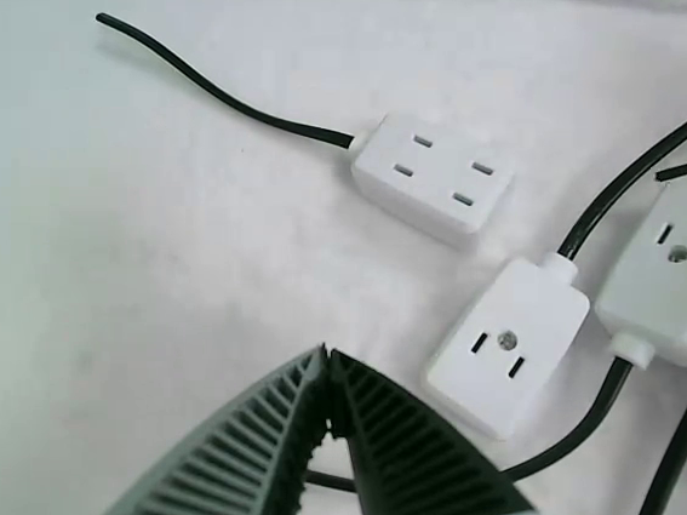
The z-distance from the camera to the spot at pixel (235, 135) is 18.5 cm.
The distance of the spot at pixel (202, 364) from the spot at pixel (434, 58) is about 12.2 cm.
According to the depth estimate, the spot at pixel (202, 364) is 16.6 cm from the camera.
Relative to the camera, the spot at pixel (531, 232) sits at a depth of 16.4 cm.
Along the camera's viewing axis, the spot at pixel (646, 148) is 16.6 cm out.
